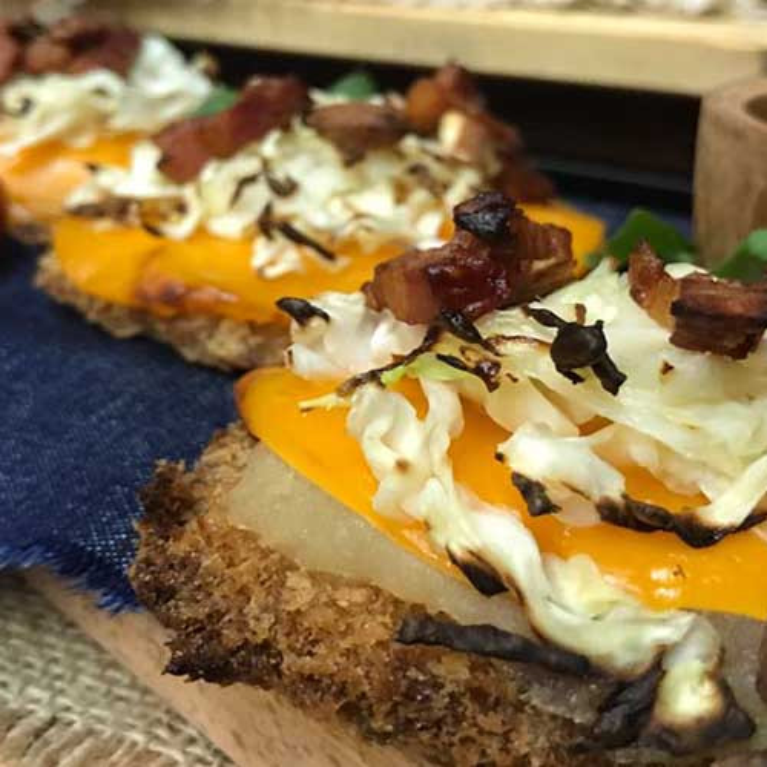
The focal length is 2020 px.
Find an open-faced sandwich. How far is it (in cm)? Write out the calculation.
Pixel: (283, 209)
Endpoints: (39, 283), (517, 135)
Span in the image = sqrt((517 - 39)^2 + (283 - 135)^2) = 500 px
True span ≈ 8.4 cm
Distance = focal length * true span / span in the image = 2020 * 8.4 / 500 = 33.9 cm
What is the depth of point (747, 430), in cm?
24.1
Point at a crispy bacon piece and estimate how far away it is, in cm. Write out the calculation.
Pixel: (476, 264)
Endpoints: (368, 298), (569, 237)
Span in the image = sqrt((569 - 368)^2 + (298 - 237)^2) = 210 px
True span ≈ 2.7 cm
Distance = focal length * true span / span in the image = 2020 * 2.7 / 210 = 26.0 cm
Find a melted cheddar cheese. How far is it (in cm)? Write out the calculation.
Pixel: (229, 269)
Endpoints: (68, 273), (597, 246)
Span in the image = sqrt((597 - 68)^2 + (273 - 246)^2) = 530 px
True span ≈ 8.7 cm
Distance = focal length * true span / span in the image = 2020 * 8.7 / 530 = 33.2 cm
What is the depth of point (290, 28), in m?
0.44
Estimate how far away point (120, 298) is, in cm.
33.5
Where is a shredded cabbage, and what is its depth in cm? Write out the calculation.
Pixel: (565, 464)
Endpoints: (335, 302), (726, 694)
Span in the image = sqrt((726 - 335)^2 + (694 - 302)^2) = 554 px
True span ≈ 6.6 cm
Distance = focal length * true span / span in the image = 2020 * 6.6 / 554 = 24.1 cm
